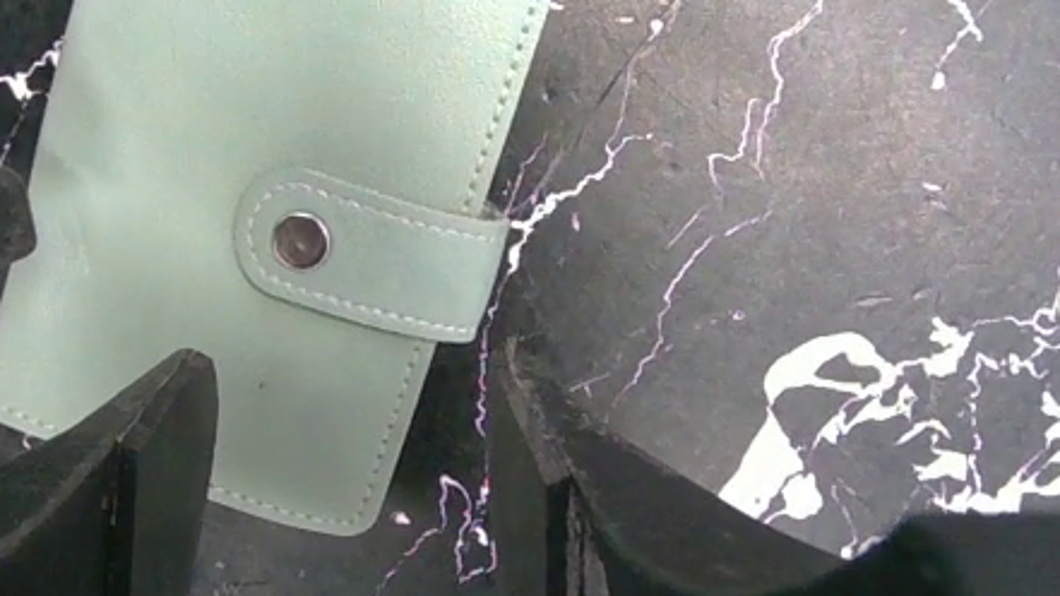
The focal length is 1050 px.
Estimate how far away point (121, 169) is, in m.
0.18
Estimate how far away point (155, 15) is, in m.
0.17
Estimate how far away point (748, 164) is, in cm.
18.0
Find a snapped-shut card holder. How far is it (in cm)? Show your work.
Location: (301, 37)
Opposite edges: (40, 138), (497, 260)
Apparent size = √((497 - 40)² + (260 - 138)²) = 473 px
True size ≈ 8.1 cm
Distance = focal length · true size / apparent size = 1050 · 8.1 / 473 = 18.0 cm
